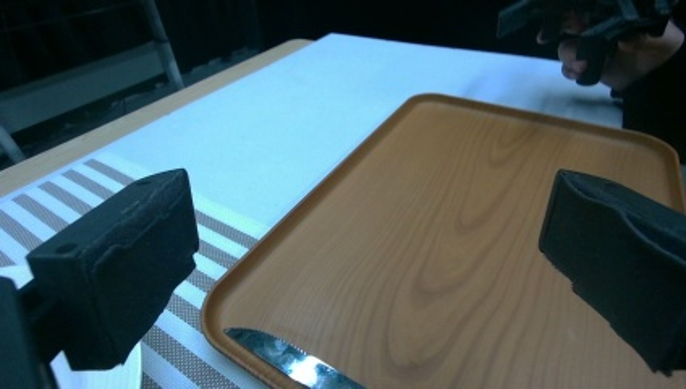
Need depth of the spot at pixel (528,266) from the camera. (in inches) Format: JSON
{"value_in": 9.6}
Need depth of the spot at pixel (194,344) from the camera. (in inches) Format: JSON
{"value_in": 8.2}
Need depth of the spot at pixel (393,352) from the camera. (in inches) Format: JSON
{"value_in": 7.8}
